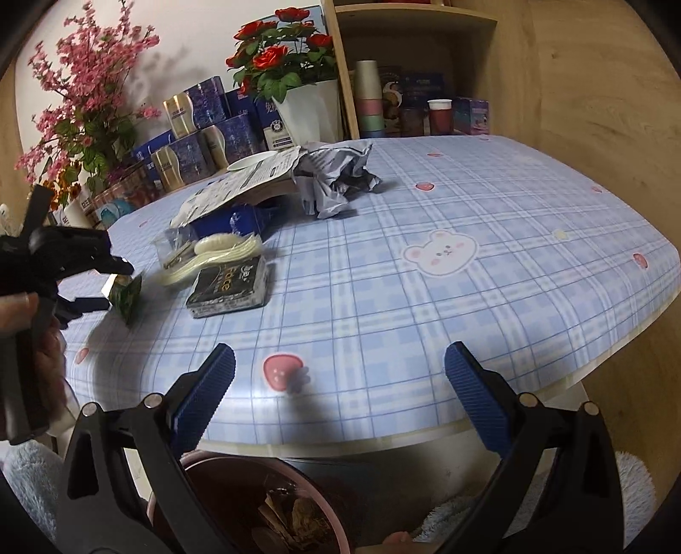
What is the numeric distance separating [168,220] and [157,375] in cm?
37.1

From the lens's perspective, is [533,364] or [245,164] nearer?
[533,364]

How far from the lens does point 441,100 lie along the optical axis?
0.542m

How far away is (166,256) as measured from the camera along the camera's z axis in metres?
0.239

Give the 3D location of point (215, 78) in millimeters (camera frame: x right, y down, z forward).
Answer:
(-399, -617, 587)

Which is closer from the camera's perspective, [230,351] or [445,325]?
[230,351]

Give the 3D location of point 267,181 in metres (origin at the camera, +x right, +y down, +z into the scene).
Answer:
(-0.065, -0.081, 0.215)

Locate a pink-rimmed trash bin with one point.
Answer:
(255, 502)

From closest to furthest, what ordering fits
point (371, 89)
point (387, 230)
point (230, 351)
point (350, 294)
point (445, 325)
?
point (230, 351) < point (445, 325) < point (350, 294) < point (387, 230) < point (371, 89)

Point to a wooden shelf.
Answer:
(408,102)

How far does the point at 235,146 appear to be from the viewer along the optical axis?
2.437 ft

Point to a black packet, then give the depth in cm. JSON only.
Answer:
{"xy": [232, 287], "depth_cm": 19.0}

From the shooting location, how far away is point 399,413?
0.400ft

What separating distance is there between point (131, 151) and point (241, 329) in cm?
115.3

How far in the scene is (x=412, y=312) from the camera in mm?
162

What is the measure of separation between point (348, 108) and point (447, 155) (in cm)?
26.3

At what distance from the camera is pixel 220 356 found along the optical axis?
0.098 meters

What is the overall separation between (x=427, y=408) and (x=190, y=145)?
913 millimetres

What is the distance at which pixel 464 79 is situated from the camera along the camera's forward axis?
0.617 m

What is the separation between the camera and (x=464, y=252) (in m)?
0.198
